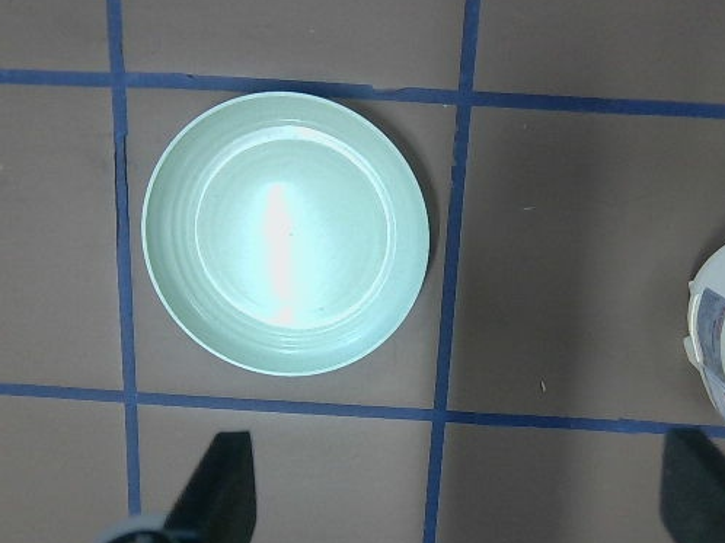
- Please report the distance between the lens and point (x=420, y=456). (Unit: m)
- 0.514 m.
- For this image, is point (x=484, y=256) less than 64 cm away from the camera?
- Yes.
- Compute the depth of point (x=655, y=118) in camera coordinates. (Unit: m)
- Somewhere near 0.461 m.
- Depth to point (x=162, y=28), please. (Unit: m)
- Roughly 0.479 m from the viewpoint.
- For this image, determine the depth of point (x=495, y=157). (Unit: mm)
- 475 mm from the camera.
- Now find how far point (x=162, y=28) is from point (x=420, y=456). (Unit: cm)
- That's roughly 36.2 cm.
